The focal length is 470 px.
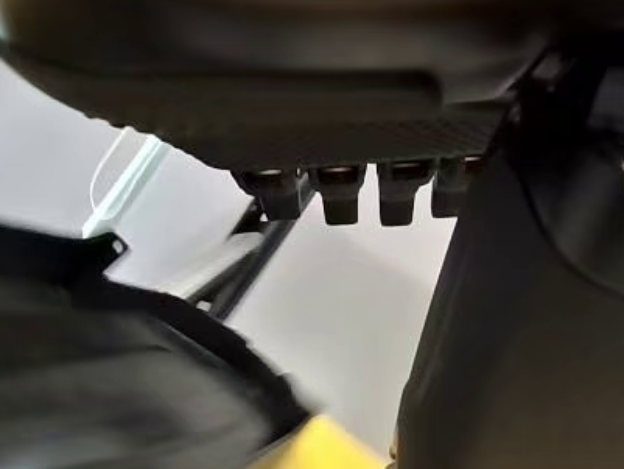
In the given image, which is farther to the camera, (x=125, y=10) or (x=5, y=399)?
(x=5, y=399)

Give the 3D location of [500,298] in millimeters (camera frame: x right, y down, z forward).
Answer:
(24, 8, 59)

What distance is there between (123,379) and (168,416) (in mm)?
15

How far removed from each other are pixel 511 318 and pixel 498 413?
15mm

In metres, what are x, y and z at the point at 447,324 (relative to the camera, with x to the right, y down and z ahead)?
(0.020, 0.013, 0.067)

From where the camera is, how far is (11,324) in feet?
0.405

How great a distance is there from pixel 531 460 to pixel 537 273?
1.15 inches

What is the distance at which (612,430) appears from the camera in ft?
0.192

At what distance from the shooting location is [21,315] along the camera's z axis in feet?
0.417

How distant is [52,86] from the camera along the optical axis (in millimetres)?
67

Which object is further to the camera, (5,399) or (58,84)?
(5,399)

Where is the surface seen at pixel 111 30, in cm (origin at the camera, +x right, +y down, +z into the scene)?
(-2.3, -2.4, 5.8)

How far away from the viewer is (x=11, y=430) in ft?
0.331

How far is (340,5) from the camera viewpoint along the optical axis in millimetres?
51

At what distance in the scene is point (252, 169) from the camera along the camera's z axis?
0.086m

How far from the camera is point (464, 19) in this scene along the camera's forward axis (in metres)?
0.050

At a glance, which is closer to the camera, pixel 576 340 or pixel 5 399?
pixel 576 340

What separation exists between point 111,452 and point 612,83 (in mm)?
117

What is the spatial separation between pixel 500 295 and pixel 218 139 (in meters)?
0.047

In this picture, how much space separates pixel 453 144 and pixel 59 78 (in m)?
0.055

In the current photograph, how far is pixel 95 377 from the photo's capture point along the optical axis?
0.408ft
